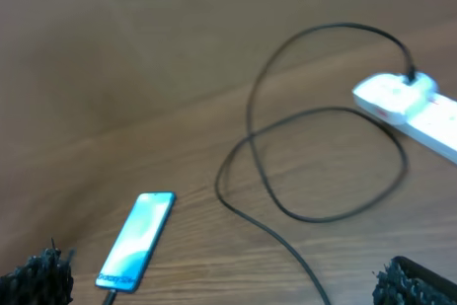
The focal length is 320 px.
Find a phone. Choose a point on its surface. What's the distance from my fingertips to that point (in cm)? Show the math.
Where the fingertips would meet: at (231, 272), depth ≈ 9.5 cm
Phone: at (123, 268), depth ≈ 44.1 cm
Forward = object depth − fingertip depth = 44.1 − 9.5 = 34.6 cm
Right of the fingertips ≈ -14.9 cm
Down from the fingertips ≈ 12.3 cm
Straight-line distance = √(forward² + right² + down²) = √(34.6² + (-14.9)² + 12.3²) = 39.6 cm
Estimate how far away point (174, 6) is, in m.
0.57
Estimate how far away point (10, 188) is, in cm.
78.3
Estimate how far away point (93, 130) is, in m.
0.78
